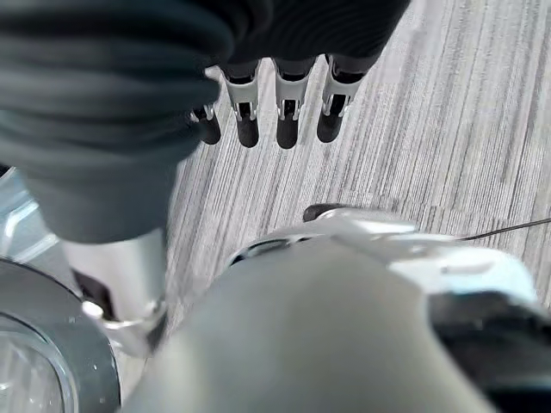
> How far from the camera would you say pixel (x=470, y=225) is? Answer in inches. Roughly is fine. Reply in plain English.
Somewhere near 21 inches.
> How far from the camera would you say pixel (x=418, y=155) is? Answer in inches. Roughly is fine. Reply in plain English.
Somewhere near 22 inches.
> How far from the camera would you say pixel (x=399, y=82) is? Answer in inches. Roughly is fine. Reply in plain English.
Somewhere near 22 inches.
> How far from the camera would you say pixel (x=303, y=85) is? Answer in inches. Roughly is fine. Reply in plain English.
Somewhere near 6 inches.
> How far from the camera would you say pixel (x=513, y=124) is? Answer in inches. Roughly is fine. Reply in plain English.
Somewhere near 20 inches.
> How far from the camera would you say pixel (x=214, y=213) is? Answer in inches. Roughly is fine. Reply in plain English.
Somewhere near 25 inches.
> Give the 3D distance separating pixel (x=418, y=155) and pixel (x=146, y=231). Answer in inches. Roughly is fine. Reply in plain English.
Just about 24 inches.
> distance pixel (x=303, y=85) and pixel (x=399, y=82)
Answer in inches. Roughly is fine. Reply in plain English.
It's about 21 inches.
